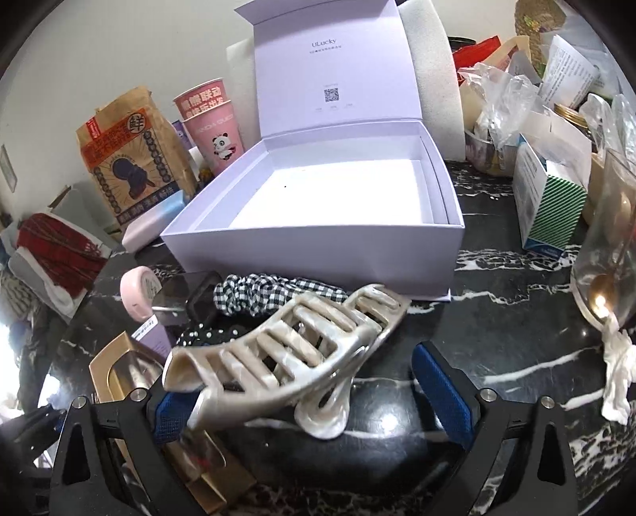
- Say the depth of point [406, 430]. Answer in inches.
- around 3.9 inches
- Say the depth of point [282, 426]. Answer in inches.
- around 4.5 inches
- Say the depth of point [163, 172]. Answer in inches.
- around 12.6 inches
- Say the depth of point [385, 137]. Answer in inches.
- around 10.7 inches
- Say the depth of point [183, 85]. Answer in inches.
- around 17.5 inches
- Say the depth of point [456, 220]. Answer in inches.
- around 4.5 inches
